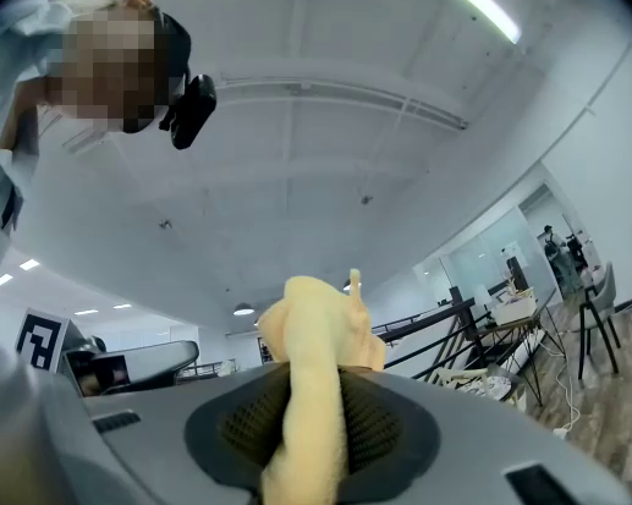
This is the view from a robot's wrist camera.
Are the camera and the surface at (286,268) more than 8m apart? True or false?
False

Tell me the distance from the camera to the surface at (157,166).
1.99m

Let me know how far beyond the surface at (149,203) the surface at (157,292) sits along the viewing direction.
0.59m

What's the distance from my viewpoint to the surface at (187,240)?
3.44m

